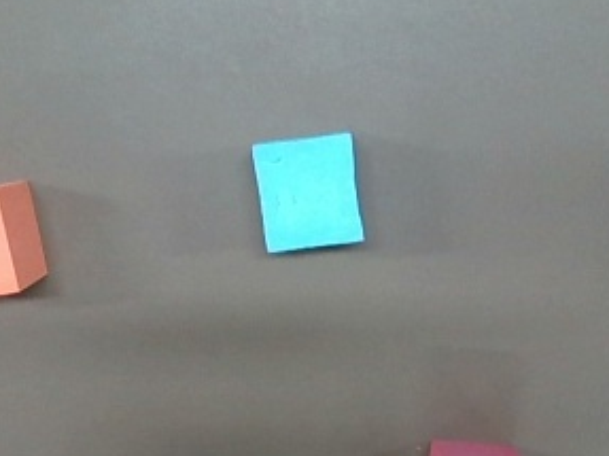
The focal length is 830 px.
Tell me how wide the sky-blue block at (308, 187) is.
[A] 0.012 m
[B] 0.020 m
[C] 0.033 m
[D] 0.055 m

[D] 0.055 m

